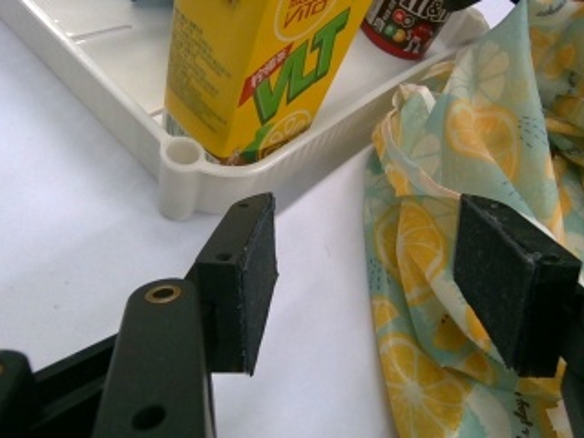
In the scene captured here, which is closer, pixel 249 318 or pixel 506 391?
pixel 249 318

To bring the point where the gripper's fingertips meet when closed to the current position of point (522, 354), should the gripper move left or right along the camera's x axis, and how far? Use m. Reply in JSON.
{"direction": "right", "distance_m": 0.026}

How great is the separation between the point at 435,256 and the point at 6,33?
0.234 m

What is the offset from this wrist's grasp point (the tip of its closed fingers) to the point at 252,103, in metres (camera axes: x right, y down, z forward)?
(-0.035, -0.051, 0.043)

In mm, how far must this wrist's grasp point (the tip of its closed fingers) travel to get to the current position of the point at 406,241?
70

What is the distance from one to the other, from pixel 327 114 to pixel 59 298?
0.174 meters

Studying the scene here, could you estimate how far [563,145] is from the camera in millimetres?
298

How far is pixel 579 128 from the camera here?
285mm

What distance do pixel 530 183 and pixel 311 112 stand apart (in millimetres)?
106

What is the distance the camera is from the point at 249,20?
0.409 feet

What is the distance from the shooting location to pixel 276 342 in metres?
0.164

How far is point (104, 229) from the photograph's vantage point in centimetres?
16.9

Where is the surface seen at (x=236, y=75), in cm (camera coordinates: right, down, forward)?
(-1.9, -5.0, 13.8)

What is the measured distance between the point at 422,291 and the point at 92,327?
0.428ft

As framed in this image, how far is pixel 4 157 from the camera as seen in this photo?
17.3 cm

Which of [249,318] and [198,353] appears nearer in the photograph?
[198,353]

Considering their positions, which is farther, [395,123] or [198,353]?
[395,123]

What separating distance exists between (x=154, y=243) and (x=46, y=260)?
0.038m

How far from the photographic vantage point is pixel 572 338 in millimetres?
68

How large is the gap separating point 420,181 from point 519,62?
3.04 inches

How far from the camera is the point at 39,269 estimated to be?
6.04 inches

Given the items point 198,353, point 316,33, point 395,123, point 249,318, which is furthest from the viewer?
point 395,123

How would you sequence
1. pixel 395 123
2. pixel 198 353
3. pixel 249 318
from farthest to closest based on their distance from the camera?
pixel 395 123
pixel 249 318
pixel 198 353

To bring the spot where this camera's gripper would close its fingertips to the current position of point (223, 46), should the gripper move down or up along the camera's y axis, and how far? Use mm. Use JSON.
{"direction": "up", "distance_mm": 65}

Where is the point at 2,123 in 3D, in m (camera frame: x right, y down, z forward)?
(-0.125, -0.042, 0.182)

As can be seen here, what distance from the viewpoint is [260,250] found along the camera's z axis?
89mm

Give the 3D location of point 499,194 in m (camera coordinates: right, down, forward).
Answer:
(0.079, -0.009, 0.144)
